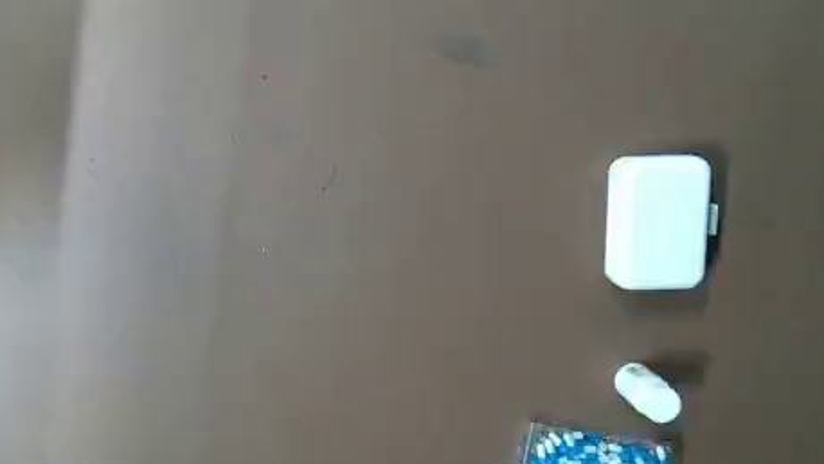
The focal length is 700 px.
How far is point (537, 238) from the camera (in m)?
0.586
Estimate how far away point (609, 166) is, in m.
0.578
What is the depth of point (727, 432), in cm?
61.9
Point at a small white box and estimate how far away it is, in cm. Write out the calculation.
Location: (662, 213)
Edges: (660, 155), (660, 290)
Span in the image = 290 - 155 = 135 px
Physical span ≈ 10.8 cm
Depth = focal length * physical span / span in the image = 700 * 10.8 / 135 = 56.0 cm
